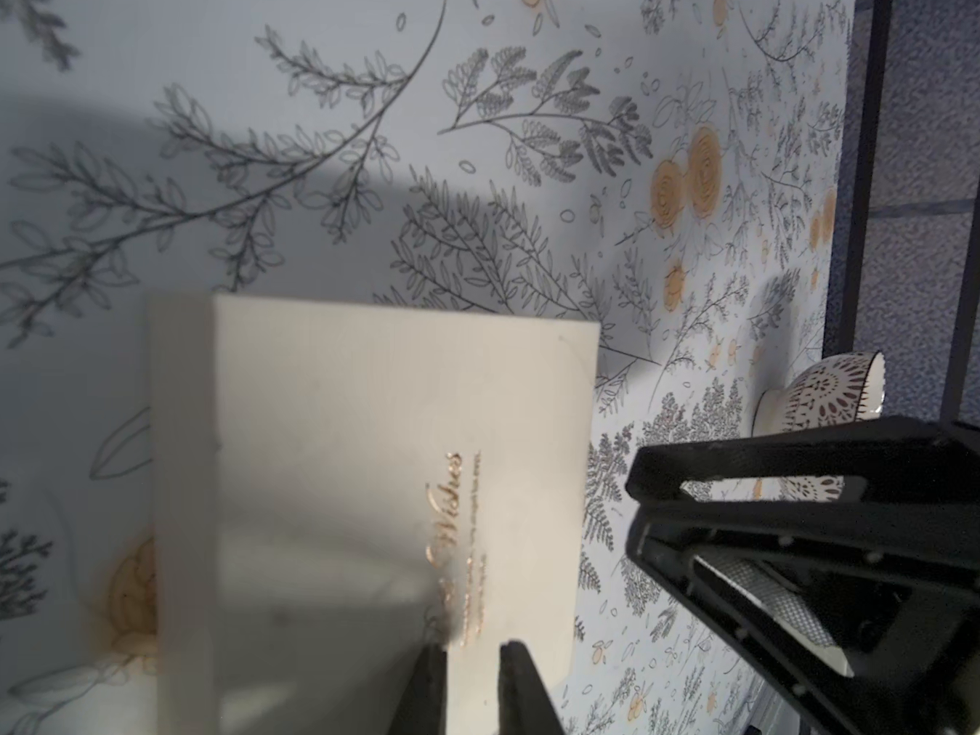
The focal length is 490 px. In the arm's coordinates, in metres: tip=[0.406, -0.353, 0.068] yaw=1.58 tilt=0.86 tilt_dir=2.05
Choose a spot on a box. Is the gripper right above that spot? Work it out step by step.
Box: pixel (365, 423)
Going straight down, the gripper lands at: (349, 586)
Error right in the picture ≈ -0.020 m, ignoring height (the point only appears right of the landing spot because of the viewpoint)
Error up in the picture ≈ 0.047 m
Picture right, in the arm's axes = (cos(yaw), sin(yaw)) = (cos(1.58), sin(1.58)) = (-0.009, 1.000)
Picture up, in the arm's axes = (-sin(yaw), cos(yaw)) = (-1.000, -0.009)
Move = error right · picture right + error up · picture up = -0.020 · (-0.009, 1.000) + 0.047 · (-1.000, -0.009) = (-0.047, -0.020) m
Goal = tip + move = (0.406, -0.353) + (-0.047, -0.020) = (0.359, -0.373) m
Length of the move = √((-0.047)² + (-0.020)²) = 0.051 m
Lined up (within 0.02 m)? 0.051 ≥ 0.02, so no
